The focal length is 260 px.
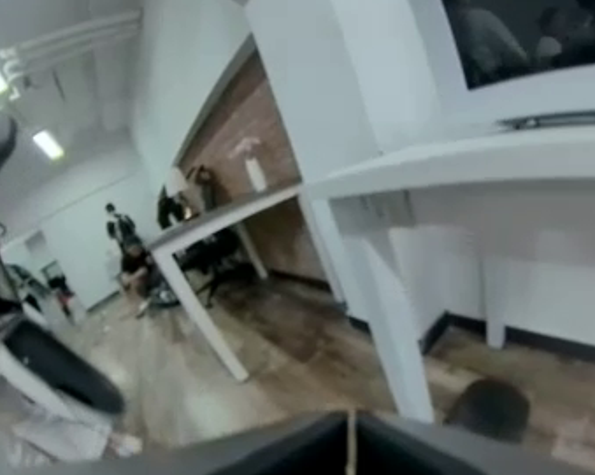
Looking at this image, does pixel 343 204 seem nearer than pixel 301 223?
Yes

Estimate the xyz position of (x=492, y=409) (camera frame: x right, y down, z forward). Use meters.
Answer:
(0.448, 0.395, 0.421)

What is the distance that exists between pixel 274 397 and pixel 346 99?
111.4 centimetres

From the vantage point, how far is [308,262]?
1.741 meters

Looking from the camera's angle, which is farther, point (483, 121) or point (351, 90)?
point (351, 90)

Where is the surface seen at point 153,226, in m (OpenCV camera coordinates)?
(-2.927, -0.276, 5.252)

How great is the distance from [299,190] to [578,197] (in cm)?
111.0

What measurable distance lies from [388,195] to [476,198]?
0.318 ft

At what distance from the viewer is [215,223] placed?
1099 millimetres

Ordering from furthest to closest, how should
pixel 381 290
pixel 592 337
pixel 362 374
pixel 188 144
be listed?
pixel 188 144 → pixel 362 374 → pixel 592 337 → pixel 381 290

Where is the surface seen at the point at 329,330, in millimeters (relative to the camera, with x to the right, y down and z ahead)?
(154, 476, 1281)

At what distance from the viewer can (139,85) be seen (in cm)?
292.4

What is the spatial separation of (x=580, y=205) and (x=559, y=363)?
1.749 ft

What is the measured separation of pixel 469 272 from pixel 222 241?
2195 millimetres

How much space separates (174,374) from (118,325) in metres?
2.280

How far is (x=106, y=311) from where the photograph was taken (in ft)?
14.005

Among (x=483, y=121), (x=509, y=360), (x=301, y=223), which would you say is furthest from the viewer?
(x=301, y=223)

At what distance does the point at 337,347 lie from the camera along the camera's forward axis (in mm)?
1123

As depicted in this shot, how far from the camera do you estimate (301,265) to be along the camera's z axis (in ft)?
6.063

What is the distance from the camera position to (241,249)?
113.15 inches

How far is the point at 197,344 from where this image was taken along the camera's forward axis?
1724mm

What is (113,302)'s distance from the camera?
4.712 meters
